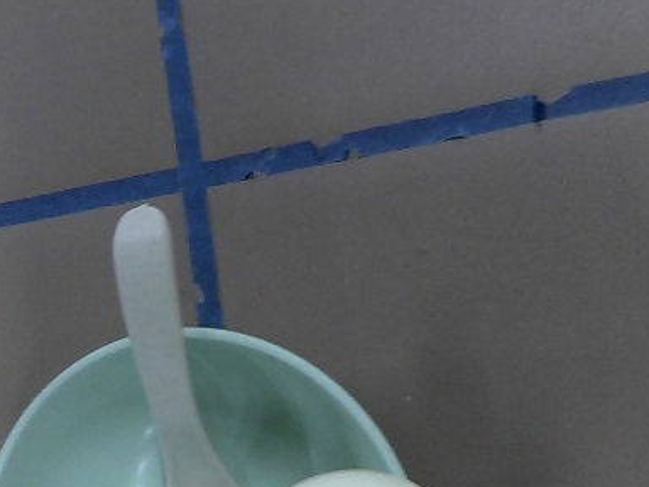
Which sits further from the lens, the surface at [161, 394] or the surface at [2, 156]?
surface at [2, 156]
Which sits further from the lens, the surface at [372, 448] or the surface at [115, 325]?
surface at [115, 325]
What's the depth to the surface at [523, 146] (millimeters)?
270
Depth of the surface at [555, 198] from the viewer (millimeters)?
266
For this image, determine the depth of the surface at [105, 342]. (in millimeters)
291
